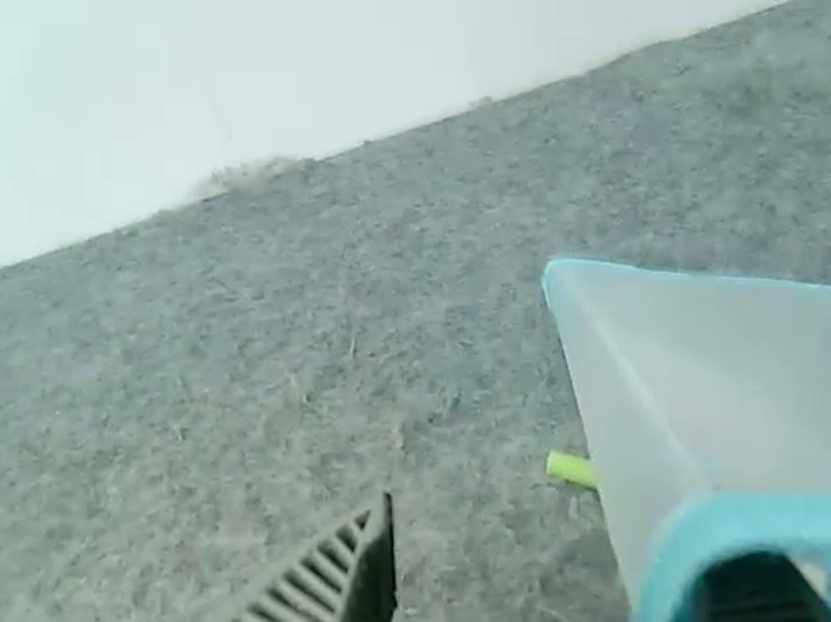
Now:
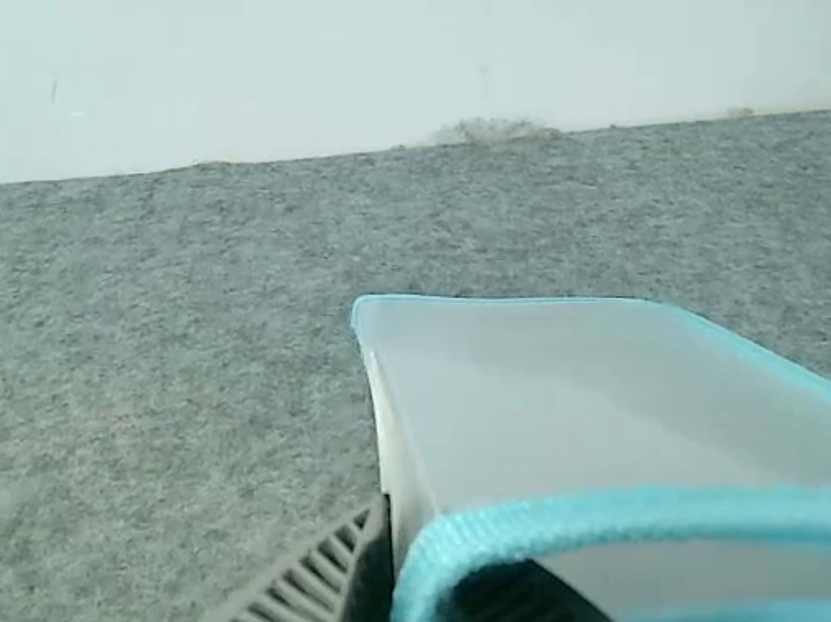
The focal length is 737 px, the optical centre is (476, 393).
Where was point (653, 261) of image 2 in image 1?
[422, 265]
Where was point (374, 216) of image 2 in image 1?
[146, 289]
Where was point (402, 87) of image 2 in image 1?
[146, 153]
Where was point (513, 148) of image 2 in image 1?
[275, 186]
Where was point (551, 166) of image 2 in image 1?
[314, 195]
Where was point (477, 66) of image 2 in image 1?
[216, 115]
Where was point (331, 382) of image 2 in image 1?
[127, 469]
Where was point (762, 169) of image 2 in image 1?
[508, 152]
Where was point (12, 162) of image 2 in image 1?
out of view
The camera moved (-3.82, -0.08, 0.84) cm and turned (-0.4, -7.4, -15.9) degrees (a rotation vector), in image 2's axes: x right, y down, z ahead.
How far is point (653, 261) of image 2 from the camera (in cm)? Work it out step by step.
Same point in image 1: (422, 265)
Lens distortion: small
Corrected for the turn = (422, 265) rotated by (0.4, 7.4, 15.9) degrees = (554, 263)
Parallax in x = 554 - 653 = -99 px
Pixels from centre = 554 - 476 = 78 px
Depth = (focal length * move right - pixels from centre * move ahead) / parallax = (737 * (-3.82) - 78 * 0.84) / (-99) = (-2815.34 - 65.52) / (-99) = -2880.86 / (-99) = 29.1 cm
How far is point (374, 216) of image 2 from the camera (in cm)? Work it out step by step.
Same point in image 1: (146, 289)
Lens distortion: small
Corrected for the turn = (146, 289) rotated by (0.4, 7.4, 15.9) degrees = (292, 219)
Parallax in x = 292 - 374 = -82 px
Pixels from centre = 292 - 476 = -184 px
Depth = (focal length * move right - pixels from centre * move ahead) / parallax = (737 * (-3.82) - (-184) * 0.84) / (-82) = (-2815.34 - (-154.56)) / (-82) = -2660.78 / (-82) = 32.4 cm
